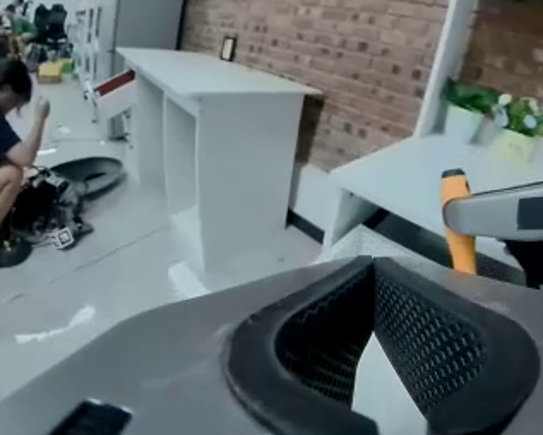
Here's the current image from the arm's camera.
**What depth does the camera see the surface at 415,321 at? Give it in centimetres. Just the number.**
8.3

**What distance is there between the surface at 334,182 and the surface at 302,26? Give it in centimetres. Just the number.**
102.9

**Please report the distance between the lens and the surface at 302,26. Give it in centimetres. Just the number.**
98.1

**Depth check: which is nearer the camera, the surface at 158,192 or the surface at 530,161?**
surface at 530,161

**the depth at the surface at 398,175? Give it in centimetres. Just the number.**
36.3

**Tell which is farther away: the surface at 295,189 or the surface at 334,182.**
surface at 295,189

